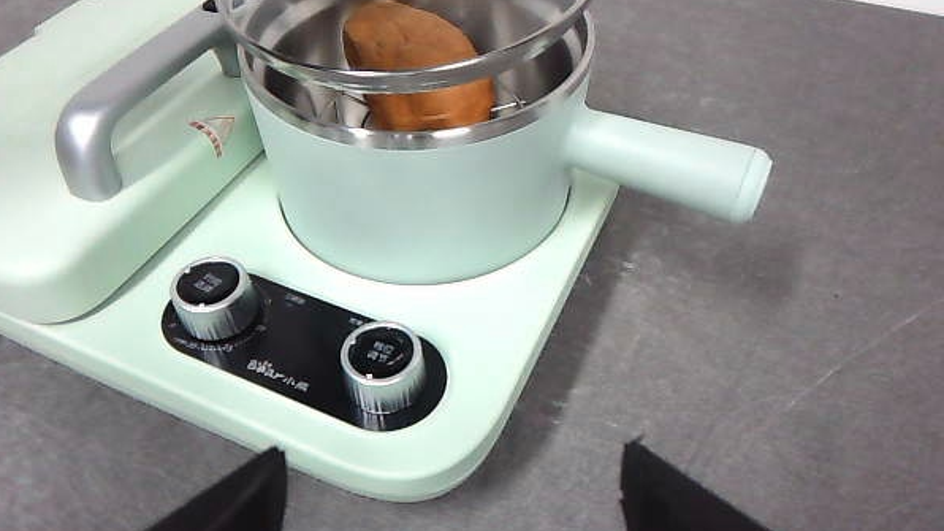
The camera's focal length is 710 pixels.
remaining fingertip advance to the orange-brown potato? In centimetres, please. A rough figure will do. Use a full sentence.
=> Depth-wise, along the approach, the orange-brown potato lies in front of the fingers by 24 cm.
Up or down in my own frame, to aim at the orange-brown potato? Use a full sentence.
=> For the fingers to point right at the orange-brown potato, the wrist-cam view says move up.
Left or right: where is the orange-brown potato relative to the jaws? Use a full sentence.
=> Compared with the jaws, the orange-brown potato is off to the left.
